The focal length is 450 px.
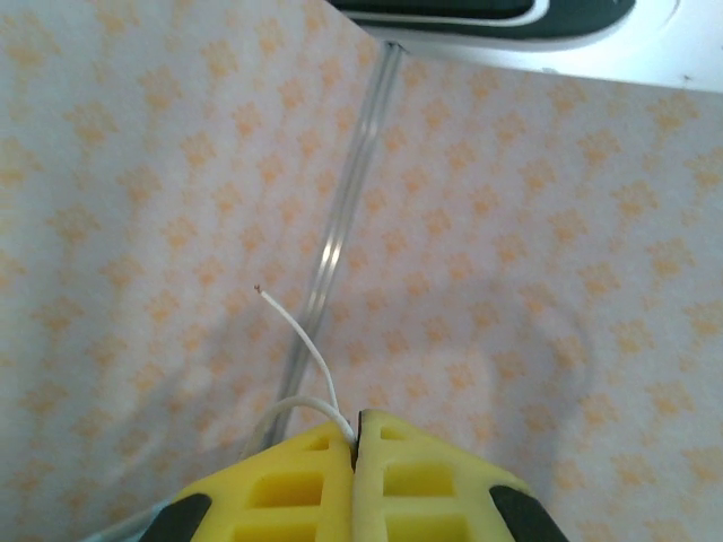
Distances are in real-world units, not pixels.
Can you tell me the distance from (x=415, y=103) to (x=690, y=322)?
56.9 centimetres

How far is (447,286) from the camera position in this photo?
808 mm

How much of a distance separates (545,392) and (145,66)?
74.1cm

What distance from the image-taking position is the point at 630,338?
2.122 feet

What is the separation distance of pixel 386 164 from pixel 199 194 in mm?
372

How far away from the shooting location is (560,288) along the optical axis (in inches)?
27.57

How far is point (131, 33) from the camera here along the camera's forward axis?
51.1cm

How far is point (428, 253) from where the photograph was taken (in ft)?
2.719

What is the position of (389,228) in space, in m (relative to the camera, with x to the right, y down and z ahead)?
(0.065, -0.085, 0.873)

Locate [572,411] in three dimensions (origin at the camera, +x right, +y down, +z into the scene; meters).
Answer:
(0.340, 0.220, 0.694)

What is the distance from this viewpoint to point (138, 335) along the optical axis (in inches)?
26.38

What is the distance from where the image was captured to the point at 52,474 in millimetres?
641

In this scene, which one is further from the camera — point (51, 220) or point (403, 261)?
point (403, 261)

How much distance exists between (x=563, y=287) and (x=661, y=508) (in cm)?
34.0

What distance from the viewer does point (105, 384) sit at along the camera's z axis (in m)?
0.657

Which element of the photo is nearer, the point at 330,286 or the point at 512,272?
the point at 512,272

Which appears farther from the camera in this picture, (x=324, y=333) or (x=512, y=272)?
(x=324, y=333)

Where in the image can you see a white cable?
(307,339)
